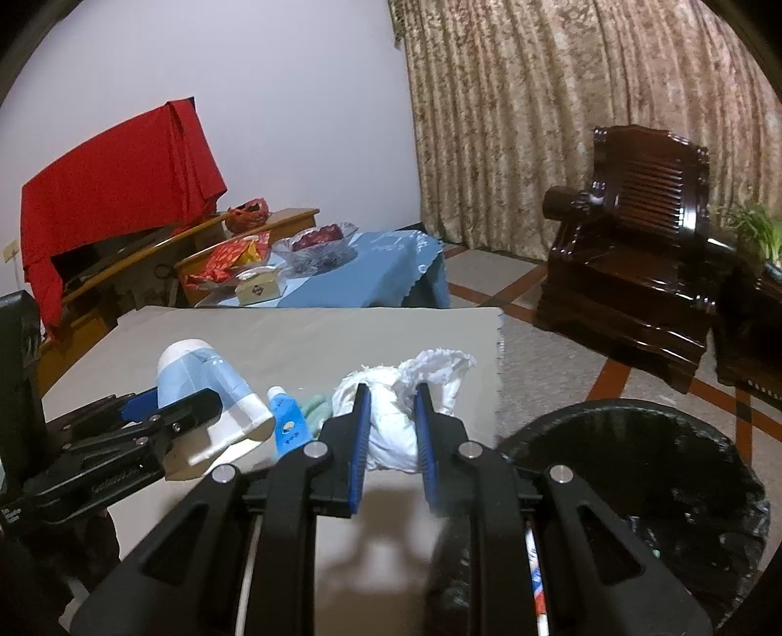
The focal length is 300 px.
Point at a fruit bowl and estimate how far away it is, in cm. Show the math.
Location: (324, 257)
Edges: (285, 262), (351, 237)
Span in pixels = sqrt((351 - 285)**2 + (262 - 237)**2) = 71 px
Physical span ~ 19.5 cm
Distance from the camera = focal length * physical span / span in pixels = 300 * 19.5 / 71 = 82.4 cm
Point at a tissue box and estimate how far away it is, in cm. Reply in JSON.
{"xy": [262, 285], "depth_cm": 68.3}
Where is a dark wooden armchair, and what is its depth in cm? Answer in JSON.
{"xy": [631, 285], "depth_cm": 83.4}
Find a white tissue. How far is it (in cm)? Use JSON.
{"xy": [441, 367], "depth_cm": 14.2}
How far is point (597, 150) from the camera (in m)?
1.124
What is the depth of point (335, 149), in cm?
185.7
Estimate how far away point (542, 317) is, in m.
1.237
